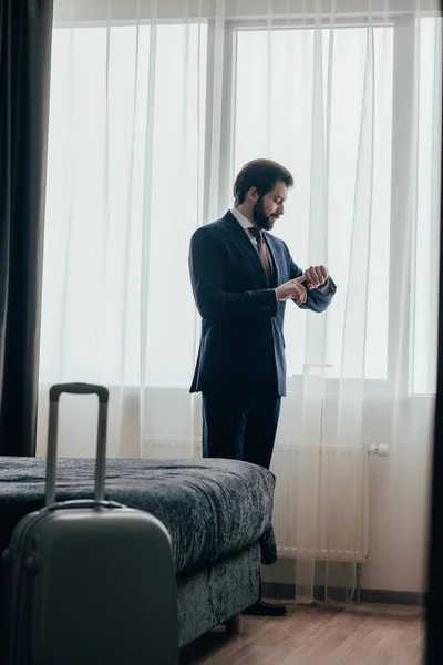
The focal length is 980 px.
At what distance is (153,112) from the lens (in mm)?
3918

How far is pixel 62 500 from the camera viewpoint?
199 centimetres

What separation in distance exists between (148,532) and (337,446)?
2090 mm

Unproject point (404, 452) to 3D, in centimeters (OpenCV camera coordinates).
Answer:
(70, 46, 373)

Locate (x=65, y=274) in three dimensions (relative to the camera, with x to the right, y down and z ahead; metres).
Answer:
(-0.63, -0.23, 3.95)

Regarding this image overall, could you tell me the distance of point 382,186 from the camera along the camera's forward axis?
380 cm

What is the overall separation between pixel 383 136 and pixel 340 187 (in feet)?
0.84

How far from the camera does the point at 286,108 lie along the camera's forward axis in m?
3.83

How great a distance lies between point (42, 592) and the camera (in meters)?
1.58

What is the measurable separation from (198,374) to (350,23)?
1.55 metres

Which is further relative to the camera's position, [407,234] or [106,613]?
[407,234]

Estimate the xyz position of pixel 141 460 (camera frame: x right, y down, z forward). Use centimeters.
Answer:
(-24, 38, 293)

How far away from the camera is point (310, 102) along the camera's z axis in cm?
383

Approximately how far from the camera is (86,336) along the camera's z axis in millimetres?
3943

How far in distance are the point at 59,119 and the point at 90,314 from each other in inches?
32.1

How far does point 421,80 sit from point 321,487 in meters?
1.60

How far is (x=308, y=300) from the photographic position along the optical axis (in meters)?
3.45

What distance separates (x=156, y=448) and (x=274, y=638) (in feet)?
3.55

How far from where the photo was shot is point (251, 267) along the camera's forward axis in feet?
11.0

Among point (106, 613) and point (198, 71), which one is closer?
point (106, 613)

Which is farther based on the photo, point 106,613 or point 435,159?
point 435,159
